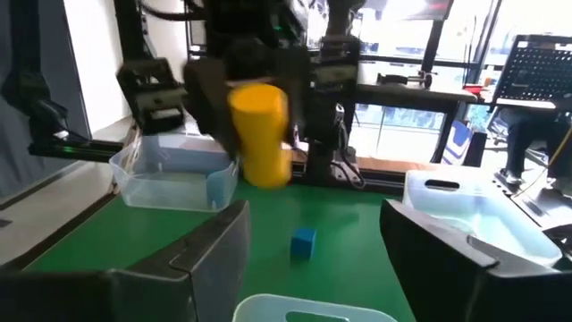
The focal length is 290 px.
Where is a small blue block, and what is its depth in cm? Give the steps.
Location: (304, 243)
Endpoints: (301, 257), (304, 228)
Size in pixels = sqrt((304 - 301)**2 + (257 - 228)**2) = 29 px
Actual size ~ 4.1 cm
Distance from the camera = focal length * actual size / size in pixels = 290 * 4.1 / 29 = 41.0 cm
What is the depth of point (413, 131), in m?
3.22
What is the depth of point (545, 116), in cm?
224.0
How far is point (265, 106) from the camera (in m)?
0.15
